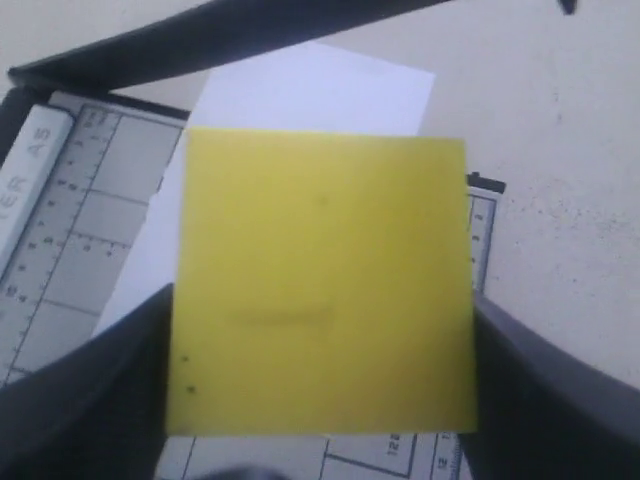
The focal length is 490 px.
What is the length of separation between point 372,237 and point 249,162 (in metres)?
0.03

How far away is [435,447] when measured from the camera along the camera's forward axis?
189 mm

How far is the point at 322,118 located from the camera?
9.50 inches

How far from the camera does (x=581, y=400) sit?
7.1 cm

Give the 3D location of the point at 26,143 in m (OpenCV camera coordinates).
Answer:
(-0.131, -0.033, 0.223)

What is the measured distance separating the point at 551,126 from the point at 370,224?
0.22 meters

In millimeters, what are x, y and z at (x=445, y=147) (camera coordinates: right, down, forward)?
(25, -14, 96)

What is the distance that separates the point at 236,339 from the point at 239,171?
0.03 m

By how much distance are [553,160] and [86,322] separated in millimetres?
238

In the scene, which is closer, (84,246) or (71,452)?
(71,452)

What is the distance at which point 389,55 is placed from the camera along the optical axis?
11.31 inches

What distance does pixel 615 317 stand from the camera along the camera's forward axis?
0.23 m

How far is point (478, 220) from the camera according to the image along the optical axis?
0.23 m

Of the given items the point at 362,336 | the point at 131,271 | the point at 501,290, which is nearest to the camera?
the point at 362,336

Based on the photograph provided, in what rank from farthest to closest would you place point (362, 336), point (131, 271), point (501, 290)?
point (501, 290), point (131, 271), point (362, 336)

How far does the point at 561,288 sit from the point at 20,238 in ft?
0.81

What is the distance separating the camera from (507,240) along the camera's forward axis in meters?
0.25

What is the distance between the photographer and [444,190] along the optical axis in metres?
0.10

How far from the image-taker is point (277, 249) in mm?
88

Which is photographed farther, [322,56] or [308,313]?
[322,56]

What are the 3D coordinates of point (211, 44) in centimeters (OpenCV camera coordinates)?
(-3.9, -6.4, 18.3)

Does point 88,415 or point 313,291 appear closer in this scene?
point 88,415

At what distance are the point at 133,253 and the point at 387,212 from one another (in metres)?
0.15
